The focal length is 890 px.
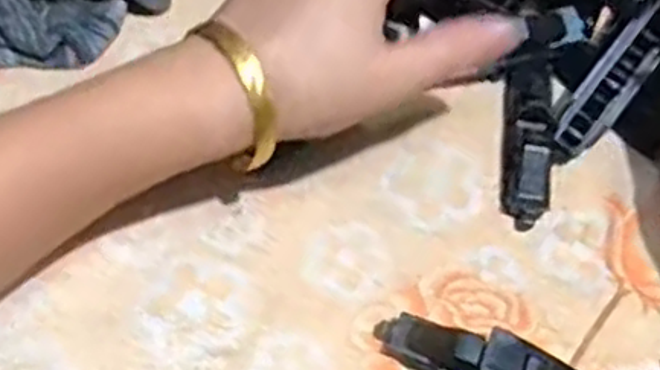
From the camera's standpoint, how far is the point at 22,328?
1.083 feet

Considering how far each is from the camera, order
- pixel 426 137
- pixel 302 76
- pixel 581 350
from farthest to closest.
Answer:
pixel 426 137
pixel 581 350
pixel 302 76

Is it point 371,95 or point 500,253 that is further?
point 500,253

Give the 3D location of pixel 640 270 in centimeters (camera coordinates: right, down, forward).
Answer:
(12.2, 3.4, 36.0)

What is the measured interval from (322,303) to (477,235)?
0.233 ft

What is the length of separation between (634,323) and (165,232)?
0.187 metres

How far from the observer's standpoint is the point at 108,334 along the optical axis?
0.333 meters

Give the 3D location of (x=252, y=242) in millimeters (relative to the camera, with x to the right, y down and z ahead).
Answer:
(-31, 23, 356)

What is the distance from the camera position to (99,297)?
339mm

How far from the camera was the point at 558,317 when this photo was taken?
0.350 meters

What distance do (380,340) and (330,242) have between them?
4.5 cm

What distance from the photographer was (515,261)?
1.187ft

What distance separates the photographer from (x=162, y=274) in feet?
1.132

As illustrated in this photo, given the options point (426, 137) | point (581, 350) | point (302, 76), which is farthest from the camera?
point (426, 137)

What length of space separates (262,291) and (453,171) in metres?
0.098

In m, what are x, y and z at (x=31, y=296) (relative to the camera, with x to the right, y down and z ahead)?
(-0.117, 0.043, 0.338)

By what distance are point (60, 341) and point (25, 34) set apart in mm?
138

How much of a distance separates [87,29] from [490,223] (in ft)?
0.644

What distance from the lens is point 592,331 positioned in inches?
13.69

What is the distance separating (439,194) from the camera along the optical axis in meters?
0.376

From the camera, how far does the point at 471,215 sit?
1.218 feet

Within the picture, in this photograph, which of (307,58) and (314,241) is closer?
(307,58)
